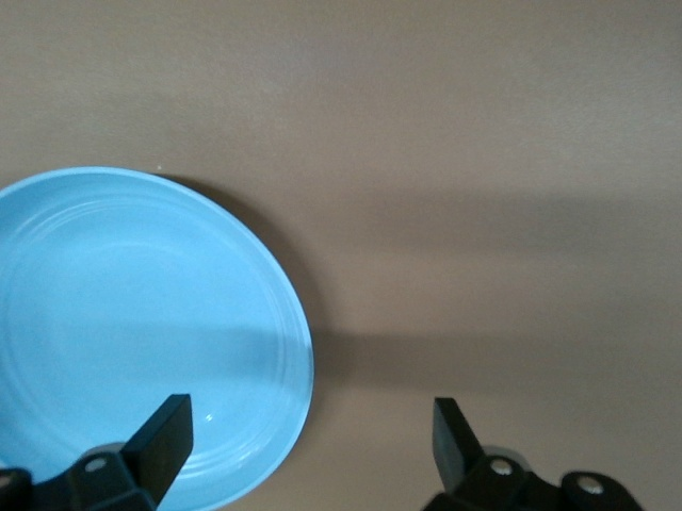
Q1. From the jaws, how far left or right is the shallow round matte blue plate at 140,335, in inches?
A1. left 4.1in

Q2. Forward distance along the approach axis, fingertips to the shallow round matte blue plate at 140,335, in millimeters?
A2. roughly 69mm

